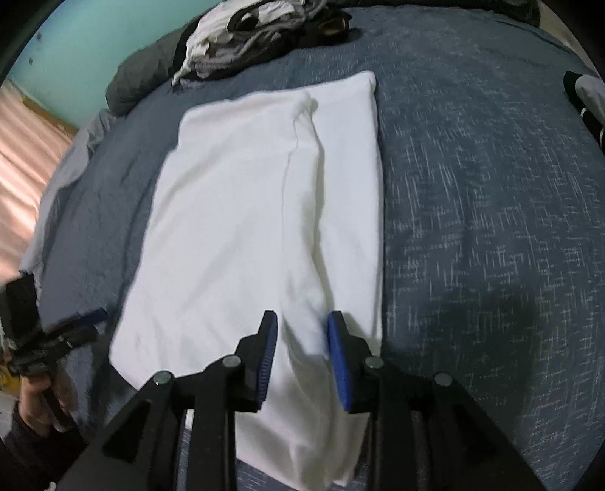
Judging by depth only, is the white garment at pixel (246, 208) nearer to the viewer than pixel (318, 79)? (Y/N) Y.
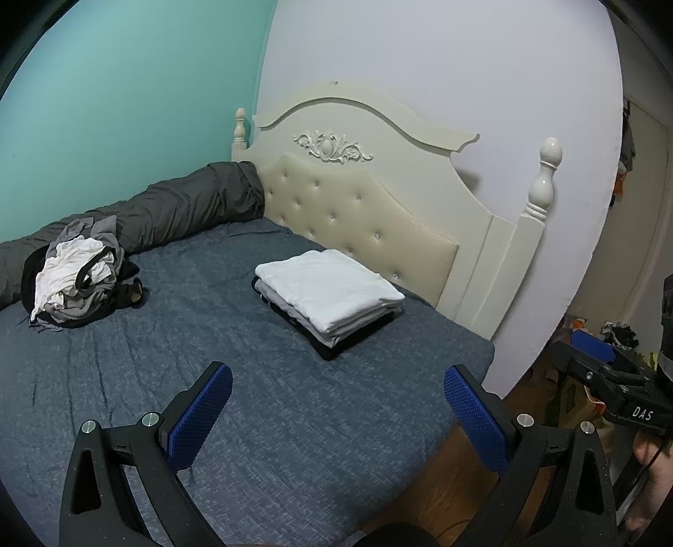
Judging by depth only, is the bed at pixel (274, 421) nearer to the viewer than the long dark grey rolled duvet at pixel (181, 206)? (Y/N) Y.
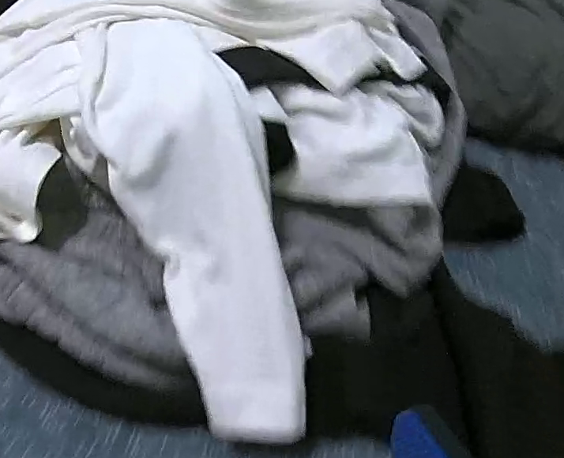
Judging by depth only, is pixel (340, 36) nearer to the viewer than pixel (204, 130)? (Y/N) N.
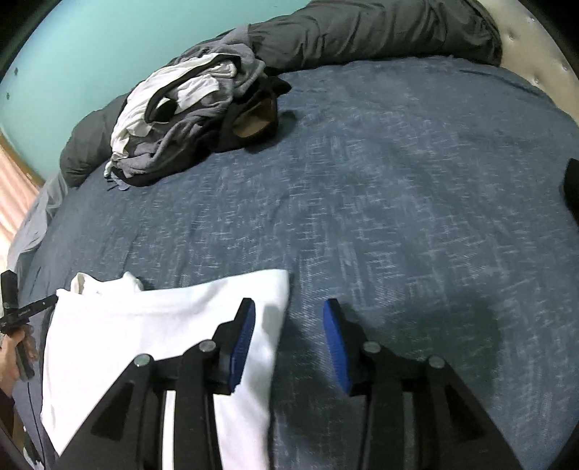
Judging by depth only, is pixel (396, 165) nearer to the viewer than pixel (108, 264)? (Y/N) Y.
